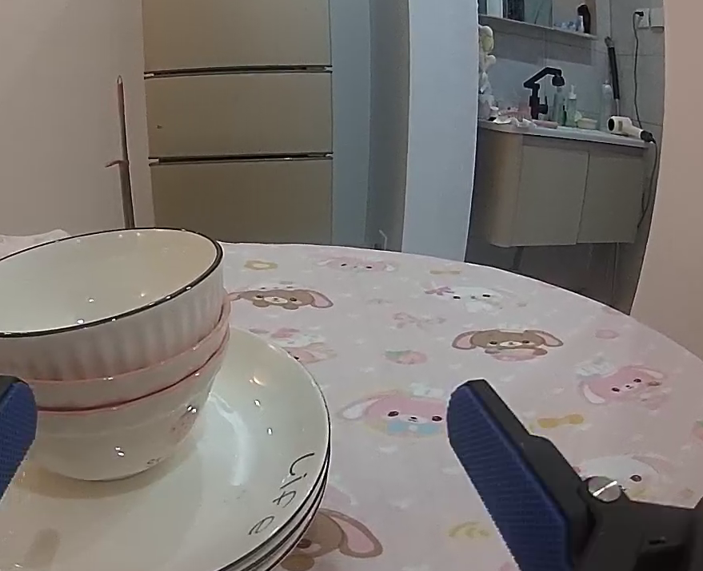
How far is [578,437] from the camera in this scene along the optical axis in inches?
10.99

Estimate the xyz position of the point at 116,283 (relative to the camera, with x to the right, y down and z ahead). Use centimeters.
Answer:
(-11.3, 0.0, 21.8)

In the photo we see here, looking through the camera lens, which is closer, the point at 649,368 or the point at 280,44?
the point at 649,368

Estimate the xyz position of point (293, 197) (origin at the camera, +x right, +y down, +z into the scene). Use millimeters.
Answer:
(-164, -250, 1381)

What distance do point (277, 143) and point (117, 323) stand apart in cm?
125.3

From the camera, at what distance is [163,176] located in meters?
1.27

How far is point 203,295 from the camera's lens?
164 millimetres

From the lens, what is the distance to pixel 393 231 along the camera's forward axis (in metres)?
1.67

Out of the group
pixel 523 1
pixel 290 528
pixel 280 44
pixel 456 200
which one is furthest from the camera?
pixel 523 1

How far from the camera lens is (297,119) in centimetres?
130.3

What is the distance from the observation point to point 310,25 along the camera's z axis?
120.7 cm

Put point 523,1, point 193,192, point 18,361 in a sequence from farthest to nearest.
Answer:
point 523,1 > point 193,192 > point 18,361

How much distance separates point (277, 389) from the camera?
253 millimetres

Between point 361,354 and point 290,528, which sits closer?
point 290,528

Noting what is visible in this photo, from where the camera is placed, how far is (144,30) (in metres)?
1.11

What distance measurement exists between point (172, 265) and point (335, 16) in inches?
69.98

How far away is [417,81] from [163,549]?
1.45 m

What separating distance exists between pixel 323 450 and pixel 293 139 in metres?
1.22

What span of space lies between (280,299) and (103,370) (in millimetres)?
299

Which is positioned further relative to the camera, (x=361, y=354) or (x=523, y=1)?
(x=523, y=1)

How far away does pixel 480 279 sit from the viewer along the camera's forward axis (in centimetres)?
52.0

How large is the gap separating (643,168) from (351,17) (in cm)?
131.8

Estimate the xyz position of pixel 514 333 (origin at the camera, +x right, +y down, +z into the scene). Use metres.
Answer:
(0.142, 0.043, 0.409)
